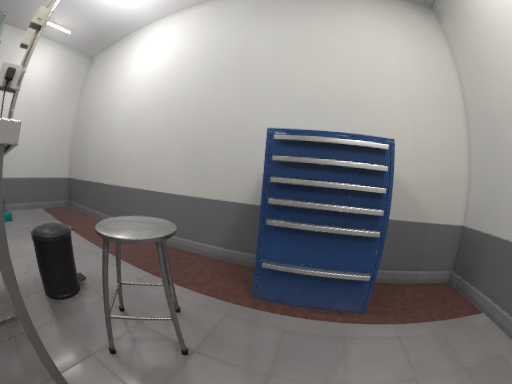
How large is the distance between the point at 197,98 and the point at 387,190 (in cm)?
166.7

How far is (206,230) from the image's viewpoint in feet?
5.541

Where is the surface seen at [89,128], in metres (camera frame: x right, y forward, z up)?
(-2.525, 2.266, 0.963)

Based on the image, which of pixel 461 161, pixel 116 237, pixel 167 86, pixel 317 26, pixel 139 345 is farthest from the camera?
pixel 167 86

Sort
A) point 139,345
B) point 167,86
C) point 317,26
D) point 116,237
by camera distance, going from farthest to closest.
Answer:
1. point 167,86
2. point 317,26
3. point 139,345
4. point 116,237

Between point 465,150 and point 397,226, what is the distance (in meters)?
0.938

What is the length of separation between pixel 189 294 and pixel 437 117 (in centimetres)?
219.6

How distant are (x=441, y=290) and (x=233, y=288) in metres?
1.597

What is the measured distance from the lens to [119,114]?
2.021 metres

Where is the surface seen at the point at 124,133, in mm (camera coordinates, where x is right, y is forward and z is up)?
(-1543, 1984, 686)

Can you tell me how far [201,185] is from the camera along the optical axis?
1.686 m

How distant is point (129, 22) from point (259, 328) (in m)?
3.648

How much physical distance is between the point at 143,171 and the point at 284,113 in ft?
4.911

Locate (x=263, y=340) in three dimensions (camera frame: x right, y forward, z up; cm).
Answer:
(3.3, 73.5, -65.5)

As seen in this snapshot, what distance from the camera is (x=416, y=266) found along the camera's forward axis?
3.917 ft

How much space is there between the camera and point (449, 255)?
1093 mm

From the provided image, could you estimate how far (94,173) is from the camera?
86.91 inches

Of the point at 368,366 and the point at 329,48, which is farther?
the point at 329,48

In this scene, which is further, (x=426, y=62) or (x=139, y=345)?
(x=426, y=62)

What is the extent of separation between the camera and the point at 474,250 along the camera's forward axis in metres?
0.845

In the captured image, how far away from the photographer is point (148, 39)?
6.230 feet

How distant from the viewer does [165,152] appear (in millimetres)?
1794

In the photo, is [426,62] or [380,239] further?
[426,62]
